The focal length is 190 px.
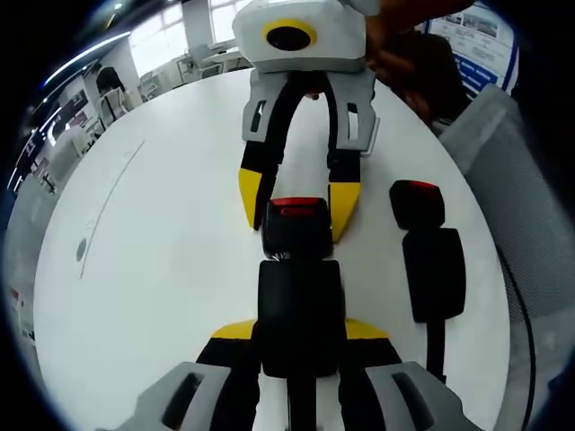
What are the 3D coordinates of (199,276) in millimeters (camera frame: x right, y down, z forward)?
(-79, 39, 140)

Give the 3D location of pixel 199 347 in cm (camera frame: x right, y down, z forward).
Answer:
(-7.4, 9.0, 11.1)

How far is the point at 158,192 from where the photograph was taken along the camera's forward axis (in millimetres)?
190

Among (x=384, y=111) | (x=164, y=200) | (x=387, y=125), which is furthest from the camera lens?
(x=384, y=111)

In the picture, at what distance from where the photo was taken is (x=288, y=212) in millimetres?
134

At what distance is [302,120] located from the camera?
0.25m

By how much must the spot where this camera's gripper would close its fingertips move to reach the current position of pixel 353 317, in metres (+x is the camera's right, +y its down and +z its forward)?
(0.039, 0.005, 0.007)

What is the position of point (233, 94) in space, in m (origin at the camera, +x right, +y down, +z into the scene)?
(-0.139, -0.301, 0.330)

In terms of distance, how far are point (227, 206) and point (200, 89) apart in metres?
0.51

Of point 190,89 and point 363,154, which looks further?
point 190,89

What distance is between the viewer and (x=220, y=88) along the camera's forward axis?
1.219ft

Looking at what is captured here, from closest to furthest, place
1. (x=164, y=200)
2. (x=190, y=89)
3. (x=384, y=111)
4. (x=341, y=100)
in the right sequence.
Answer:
(x=341, y=100), (x=164, y=200), (x=384, y=111), (x=190, y=89)

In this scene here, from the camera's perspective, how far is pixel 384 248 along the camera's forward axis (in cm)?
14.8

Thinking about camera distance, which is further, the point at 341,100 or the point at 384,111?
the point at 384,111

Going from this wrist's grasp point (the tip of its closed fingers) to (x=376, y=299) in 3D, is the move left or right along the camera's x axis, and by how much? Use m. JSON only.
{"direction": "right", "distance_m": 0.058}

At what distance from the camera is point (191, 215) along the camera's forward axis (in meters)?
0.17

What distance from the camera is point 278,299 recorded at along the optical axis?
0.10 meters

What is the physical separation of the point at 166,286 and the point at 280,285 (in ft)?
0.36

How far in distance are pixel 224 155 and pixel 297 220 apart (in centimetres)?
14.8

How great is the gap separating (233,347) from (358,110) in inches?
6.09

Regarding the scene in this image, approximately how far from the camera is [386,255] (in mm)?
145

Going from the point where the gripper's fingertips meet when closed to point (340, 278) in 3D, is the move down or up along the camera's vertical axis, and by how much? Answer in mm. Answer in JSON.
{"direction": "up", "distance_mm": 29}

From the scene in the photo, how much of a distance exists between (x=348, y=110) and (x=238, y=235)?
0.13m

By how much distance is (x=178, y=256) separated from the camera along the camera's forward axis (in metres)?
0.15

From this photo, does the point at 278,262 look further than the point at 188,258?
No

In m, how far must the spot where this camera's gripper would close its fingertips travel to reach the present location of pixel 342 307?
0.03

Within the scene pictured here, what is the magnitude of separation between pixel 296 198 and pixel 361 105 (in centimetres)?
8.3
